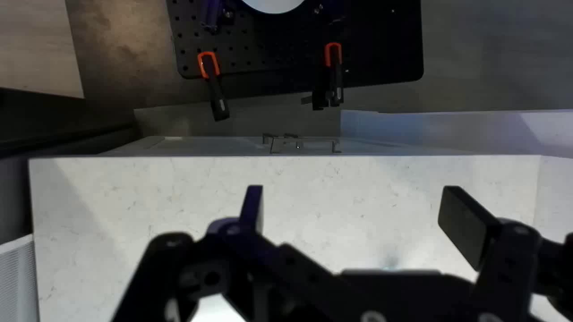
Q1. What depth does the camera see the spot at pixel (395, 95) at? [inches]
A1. 61.0 in, roughly.

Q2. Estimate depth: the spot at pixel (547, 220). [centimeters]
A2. 61.8 cm.

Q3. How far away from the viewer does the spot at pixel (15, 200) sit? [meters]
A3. Maybe 0.406 m.

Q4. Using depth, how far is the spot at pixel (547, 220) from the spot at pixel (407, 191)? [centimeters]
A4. I get 30.0 cm.

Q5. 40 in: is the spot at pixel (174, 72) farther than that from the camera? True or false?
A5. false

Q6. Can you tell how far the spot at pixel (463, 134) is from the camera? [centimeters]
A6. The spot at pixel (463, 134) sits about 81.6 cm away.

